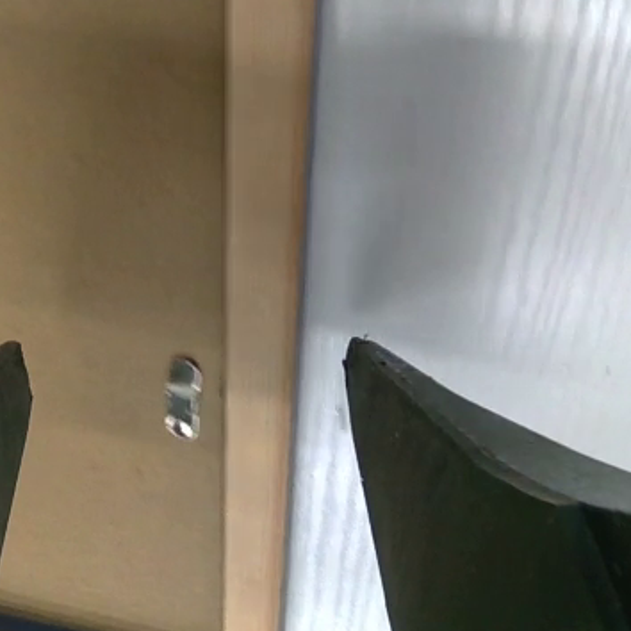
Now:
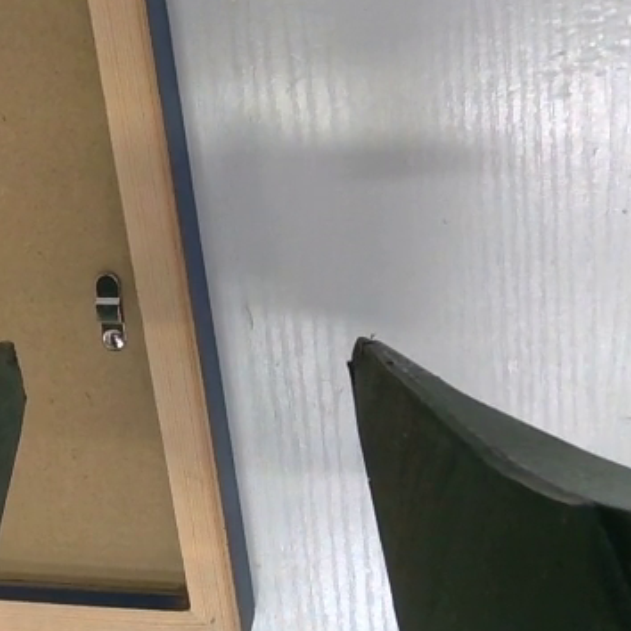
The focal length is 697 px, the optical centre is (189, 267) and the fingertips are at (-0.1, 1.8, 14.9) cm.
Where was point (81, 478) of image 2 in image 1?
[117, 543]
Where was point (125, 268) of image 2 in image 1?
[208, 355]
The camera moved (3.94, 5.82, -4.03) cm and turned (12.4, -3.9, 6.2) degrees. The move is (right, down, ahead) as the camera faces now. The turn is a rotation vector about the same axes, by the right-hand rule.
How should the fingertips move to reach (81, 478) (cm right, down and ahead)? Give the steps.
In image 1: (117, 543)
Lens distortion: small
Without the rotation = (117, 543) rotated by (-12.4, 3.9, -6.2) degrees = (202, 740)
Disparity in y = 740 - 478 = 262 px
Pixels from centre = 740 - 267 = 473 px
Depth = (focal length · move down - pixels from centre · move ahead) / disparity = (697 · 5.82 - 473 · (-4.03)) / 262 = (4056.54 - (-1906.19)) / 262 = 5962.73 / 262 = 22.8 cm
Right of the camera = (x - centre x) · depth / focal length = (81 - 189) · 22.8 / 697 = -3.5 cm
Down from the camera = (y - centre y) · depth / focal length = (478 - 267) · 22.8 / 697 = 6.9 cm
From the fingertips = (right, down, depth) - fingertips = (-3.5, 6.9, 22.8) - (-0.1, 1.8, 14.9) = (-3.4, 5.1, 7.9) cm
Between the fingers? no
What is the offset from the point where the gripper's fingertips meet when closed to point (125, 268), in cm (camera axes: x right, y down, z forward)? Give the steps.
In image 1: (208, 355)
Lens distortion: small
Without the rotation = (208, 355) rotated by (-12.4, 3.9, -6.2) degrees = (276, 510)
Disparity in y = 510 - 268 = 242 px
Pixels from centre = 510 - 267 = 243 px
Depth = (focal length · move down - pixels from centre · move ahead) / disparity = (697 · 5.82 - 243 · (-4.03)) / 242 = (4056.54 - (-979.29)) / 242 = 5035.83 / 242 = 20.8 cm
Right of the camera = (x - centre x) · depth / focal length = (125 - 189) · 20.8 / 697 = -1.9 cm
Down from the camera = (y - centre y) · depth / focal length = (268 - 267) · 20.8 / 697 = 0.0 cm
From the fingertips = (right, down, depth) - fingertips = (-1.9, 0.0, 20.8) - (-0.1, 1.8, 14.9) = (-1.8, -1.8, 5.9) cm
Between the fingers? no
